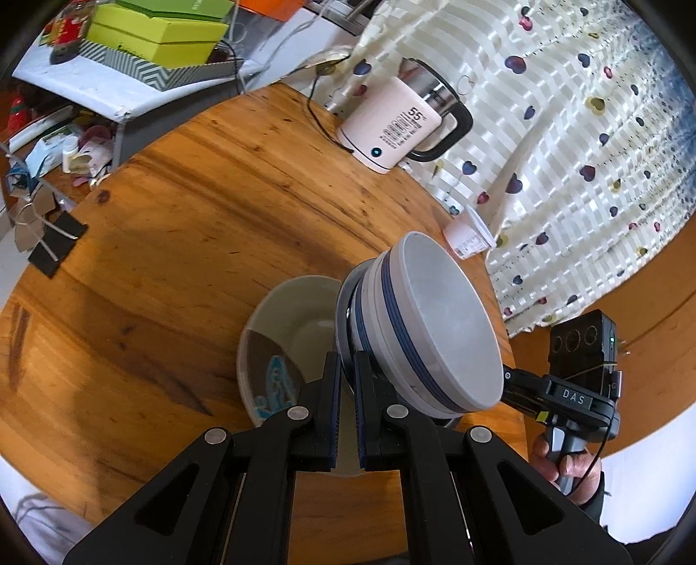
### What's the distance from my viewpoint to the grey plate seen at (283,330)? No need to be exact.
Around 170 mm

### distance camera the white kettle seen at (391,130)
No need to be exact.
Around 426 mm

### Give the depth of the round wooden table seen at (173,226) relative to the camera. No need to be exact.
Around 176 mm

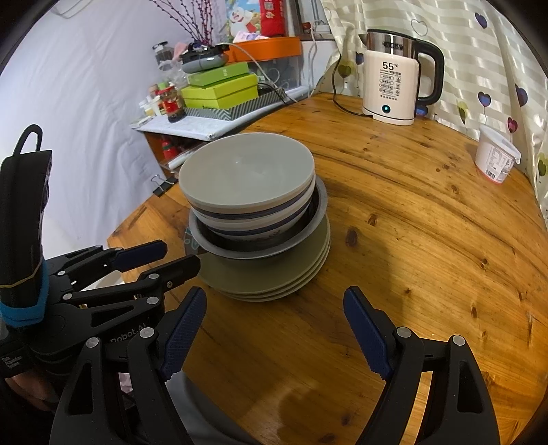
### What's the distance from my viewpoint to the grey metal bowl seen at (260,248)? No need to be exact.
Around 155 mm

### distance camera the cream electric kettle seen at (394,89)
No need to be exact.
Around 330 mm

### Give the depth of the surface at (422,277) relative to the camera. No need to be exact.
Around 176 mm

